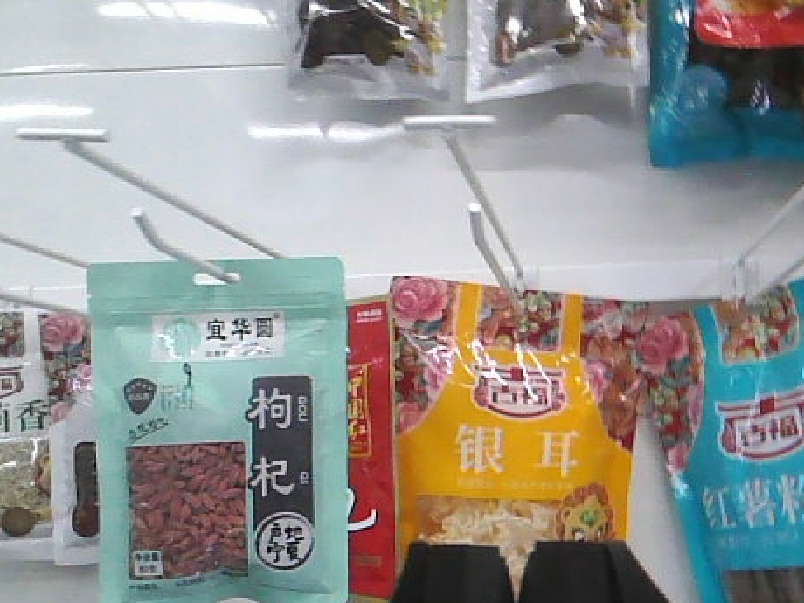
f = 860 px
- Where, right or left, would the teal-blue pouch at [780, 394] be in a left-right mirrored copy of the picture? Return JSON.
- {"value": "left"}
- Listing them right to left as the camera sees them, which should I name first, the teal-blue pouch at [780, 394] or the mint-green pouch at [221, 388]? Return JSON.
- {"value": "the teal-blue pouch"}
